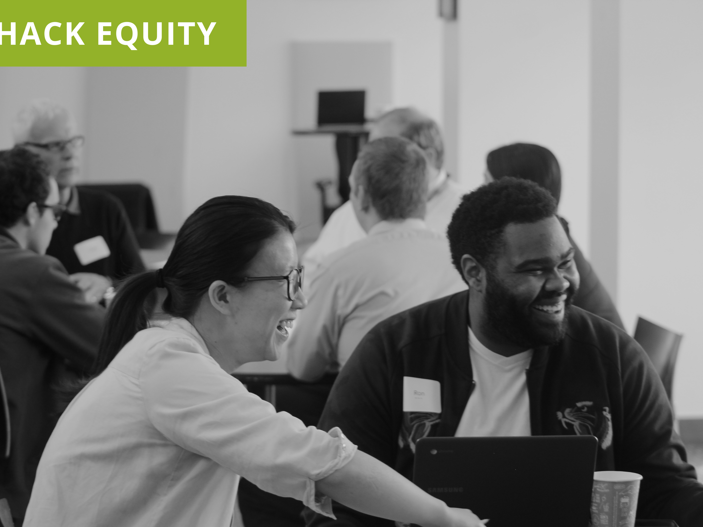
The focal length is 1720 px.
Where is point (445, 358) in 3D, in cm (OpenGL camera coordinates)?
(18, -18, -324)

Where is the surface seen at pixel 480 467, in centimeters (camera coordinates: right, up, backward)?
(19, -30, -256)

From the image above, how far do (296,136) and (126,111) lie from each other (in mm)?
3116

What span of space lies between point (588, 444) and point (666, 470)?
63 centimetres

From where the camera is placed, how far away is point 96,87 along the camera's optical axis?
20.0m

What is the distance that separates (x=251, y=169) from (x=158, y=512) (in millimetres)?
19749

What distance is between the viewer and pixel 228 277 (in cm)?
255

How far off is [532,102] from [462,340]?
8.84m

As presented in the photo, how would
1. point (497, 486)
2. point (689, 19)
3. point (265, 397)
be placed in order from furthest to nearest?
point (689, 19) > point (265, 397) > point (497, 486)

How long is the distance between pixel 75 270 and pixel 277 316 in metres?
4.16

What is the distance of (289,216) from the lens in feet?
9.16

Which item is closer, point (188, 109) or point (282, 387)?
point (282, 387)

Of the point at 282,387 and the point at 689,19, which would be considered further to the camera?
the point at 689,19

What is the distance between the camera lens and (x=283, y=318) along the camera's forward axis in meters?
2.63

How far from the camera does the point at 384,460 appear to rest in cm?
321

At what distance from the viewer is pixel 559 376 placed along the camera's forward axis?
319 centimetres

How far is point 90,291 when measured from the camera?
5.82m

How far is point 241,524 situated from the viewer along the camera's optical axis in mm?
4726

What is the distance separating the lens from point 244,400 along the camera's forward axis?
2.25 metres

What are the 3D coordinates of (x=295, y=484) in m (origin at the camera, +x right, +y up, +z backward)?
(-0.07, -0.28, -2.19)

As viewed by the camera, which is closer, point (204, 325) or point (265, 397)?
point (204, 325)

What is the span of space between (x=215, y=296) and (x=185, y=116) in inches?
716

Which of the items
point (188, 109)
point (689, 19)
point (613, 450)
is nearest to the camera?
point (613, 450)
